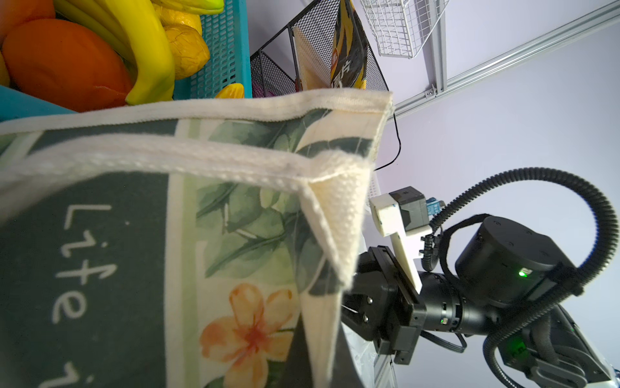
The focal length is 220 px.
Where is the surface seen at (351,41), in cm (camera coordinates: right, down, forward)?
(4.7, -17.8, 27.7)

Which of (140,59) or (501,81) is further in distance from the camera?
(501,81)

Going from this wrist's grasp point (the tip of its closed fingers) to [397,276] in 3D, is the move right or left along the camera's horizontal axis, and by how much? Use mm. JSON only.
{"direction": "right", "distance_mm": 86}

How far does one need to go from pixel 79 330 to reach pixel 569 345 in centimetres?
35.3

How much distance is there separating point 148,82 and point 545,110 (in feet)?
3.133

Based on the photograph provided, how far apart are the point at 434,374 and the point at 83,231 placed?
94.1cm

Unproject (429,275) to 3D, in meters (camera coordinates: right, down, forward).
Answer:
(0.125, 0.085, 0.234)

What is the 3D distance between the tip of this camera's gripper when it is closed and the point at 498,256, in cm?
18.6

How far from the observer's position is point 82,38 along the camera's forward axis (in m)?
0.180

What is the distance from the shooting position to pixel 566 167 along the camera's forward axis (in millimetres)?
605

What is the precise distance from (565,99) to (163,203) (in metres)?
0.981

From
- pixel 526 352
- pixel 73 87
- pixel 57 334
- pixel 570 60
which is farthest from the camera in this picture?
pixel 570 60

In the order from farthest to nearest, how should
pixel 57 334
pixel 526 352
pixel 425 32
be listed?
1. pixel 425 32
2. pixel 526 352
3. pixel 57 334

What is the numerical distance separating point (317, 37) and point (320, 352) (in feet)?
1.356

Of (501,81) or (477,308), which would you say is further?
(501,81)

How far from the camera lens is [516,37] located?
61.8cm

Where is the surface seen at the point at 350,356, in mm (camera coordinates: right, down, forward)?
(11, 46, 65)

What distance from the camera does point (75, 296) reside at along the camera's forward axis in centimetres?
7.5

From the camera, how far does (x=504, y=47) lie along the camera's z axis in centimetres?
64.6

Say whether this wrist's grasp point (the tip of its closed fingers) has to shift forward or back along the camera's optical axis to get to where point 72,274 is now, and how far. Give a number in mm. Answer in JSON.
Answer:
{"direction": "back", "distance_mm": 18}

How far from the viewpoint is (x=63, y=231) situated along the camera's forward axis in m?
0.078

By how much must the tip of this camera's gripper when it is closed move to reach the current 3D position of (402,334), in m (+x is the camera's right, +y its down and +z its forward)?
(0.080, 0.069, 0.101)

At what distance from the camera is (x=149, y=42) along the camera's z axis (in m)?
0.192

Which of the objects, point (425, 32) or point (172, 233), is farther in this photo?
point (425, 32)

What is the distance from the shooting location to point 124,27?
186 mm

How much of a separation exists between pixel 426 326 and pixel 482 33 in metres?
0.725

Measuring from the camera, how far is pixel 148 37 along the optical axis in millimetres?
191
